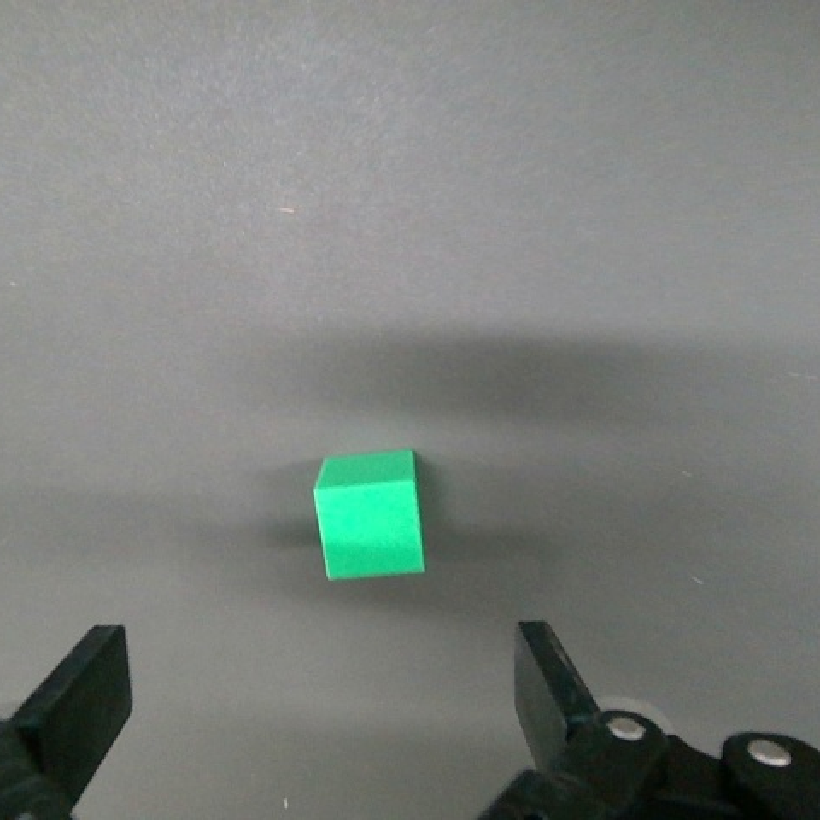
| the green cube width estimate | 3.4 centimetres |
| the green cube depth (from camera) | 22.7 centimetres |
